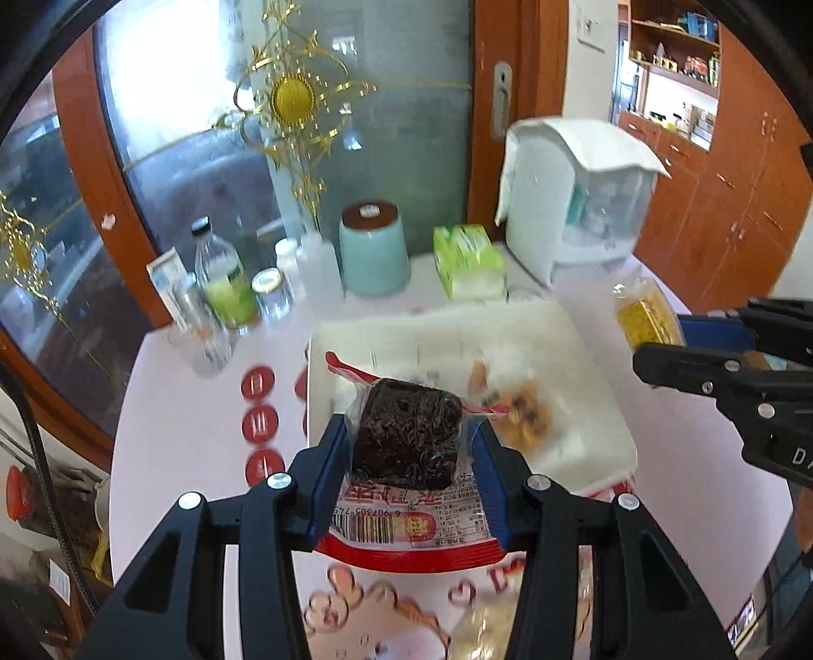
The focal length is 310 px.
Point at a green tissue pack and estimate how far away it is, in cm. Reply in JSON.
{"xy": [468, 259], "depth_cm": 46.3}
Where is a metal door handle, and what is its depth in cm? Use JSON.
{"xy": [501, 102], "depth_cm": 40.6}
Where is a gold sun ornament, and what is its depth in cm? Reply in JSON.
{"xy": [293, 99], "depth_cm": 32.8}
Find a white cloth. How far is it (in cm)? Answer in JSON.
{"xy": [603, 147], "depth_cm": 31.6}
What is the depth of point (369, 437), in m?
0.108
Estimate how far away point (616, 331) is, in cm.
44.9
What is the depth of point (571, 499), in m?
0.066
